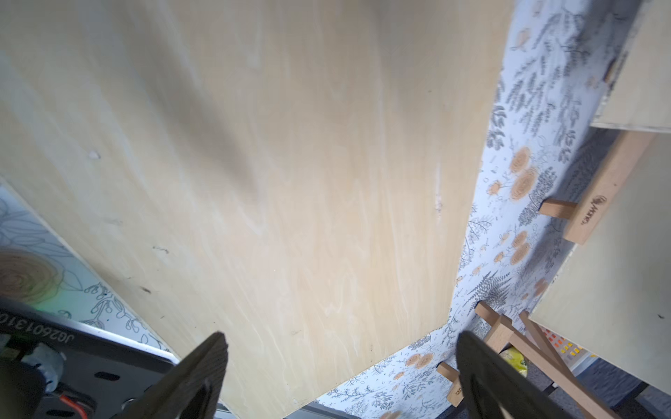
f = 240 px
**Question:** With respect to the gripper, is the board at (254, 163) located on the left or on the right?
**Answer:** left

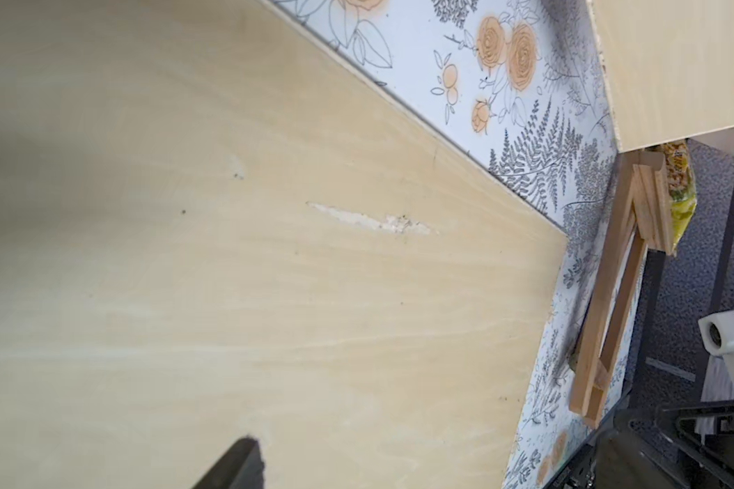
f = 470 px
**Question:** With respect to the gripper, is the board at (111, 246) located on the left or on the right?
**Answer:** left

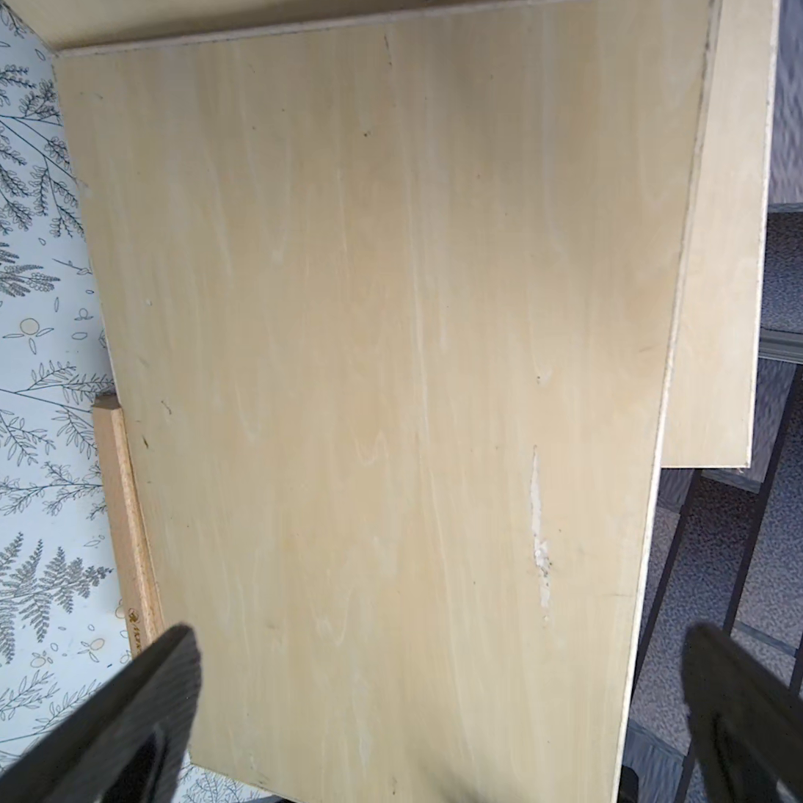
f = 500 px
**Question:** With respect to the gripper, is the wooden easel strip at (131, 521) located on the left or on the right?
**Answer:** left

